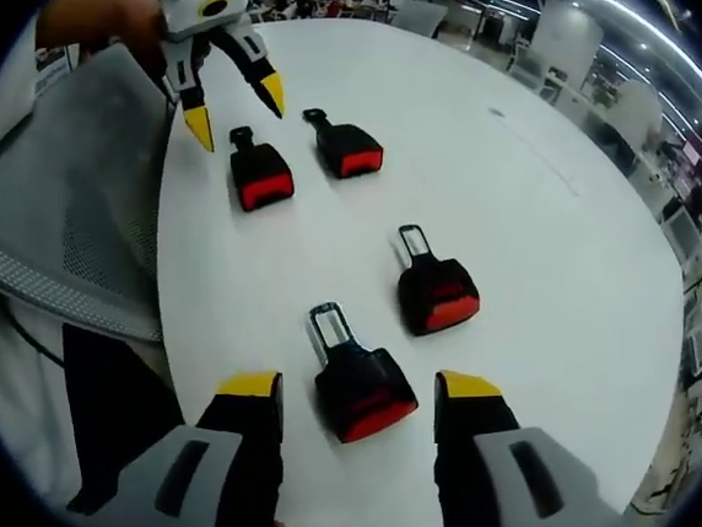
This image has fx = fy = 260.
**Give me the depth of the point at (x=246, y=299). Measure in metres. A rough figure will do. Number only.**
0.18

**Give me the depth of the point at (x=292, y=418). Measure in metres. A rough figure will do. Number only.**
0.14

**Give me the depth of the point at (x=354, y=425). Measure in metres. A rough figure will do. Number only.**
0.13

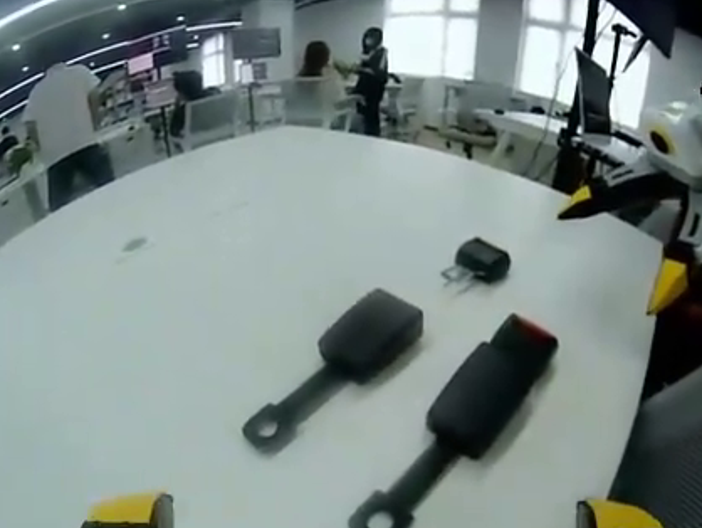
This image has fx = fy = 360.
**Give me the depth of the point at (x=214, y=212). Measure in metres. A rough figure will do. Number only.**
0.50

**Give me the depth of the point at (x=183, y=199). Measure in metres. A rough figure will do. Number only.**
0.55

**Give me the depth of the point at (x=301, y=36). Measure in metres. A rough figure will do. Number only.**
4.04

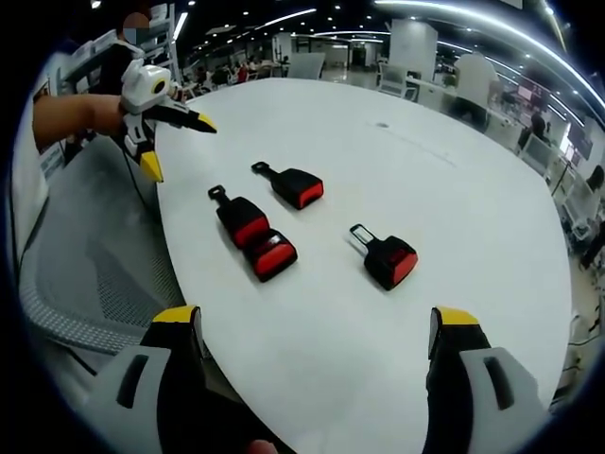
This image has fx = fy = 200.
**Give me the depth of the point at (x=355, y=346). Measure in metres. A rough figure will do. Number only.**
0.17

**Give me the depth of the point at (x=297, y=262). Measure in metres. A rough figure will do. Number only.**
0.24

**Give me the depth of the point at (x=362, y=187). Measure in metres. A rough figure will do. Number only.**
0.34

